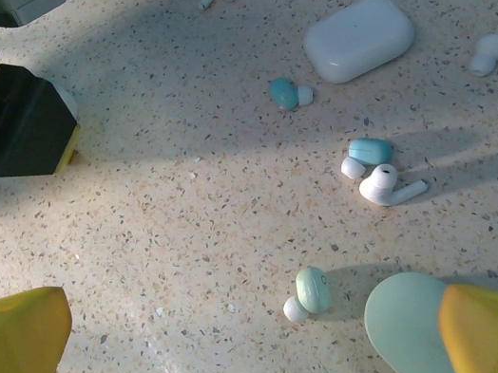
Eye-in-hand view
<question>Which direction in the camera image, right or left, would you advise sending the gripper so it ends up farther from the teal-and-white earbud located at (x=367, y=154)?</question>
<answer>Left.</answer>
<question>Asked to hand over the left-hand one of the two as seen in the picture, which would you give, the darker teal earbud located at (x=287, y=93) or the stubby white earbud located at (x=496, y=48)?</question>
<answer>The darker teal earbud.</answer>
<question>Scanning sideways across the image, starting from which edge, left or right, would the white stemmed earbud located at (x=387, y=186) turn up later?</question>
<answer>Left.</answer>
